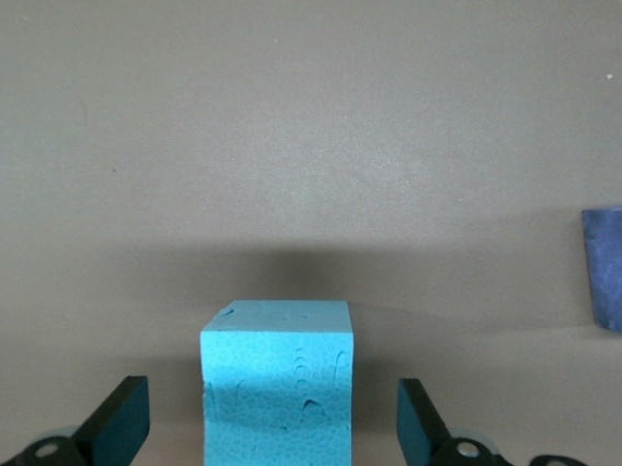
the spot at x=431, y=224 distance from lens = 21.6 centimetres
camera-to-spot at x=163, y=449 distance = 22.2 centimetres
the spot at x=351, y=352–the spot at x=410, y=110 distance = 12.5 centimetres
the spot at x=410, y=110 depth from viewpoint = 21.3 centimetres
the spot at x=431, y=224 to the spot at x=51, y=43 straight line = 21.8 centimetres
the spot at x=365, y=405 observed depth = 22.0 centimetres
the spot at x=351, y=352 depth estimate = 16.0 centimetres
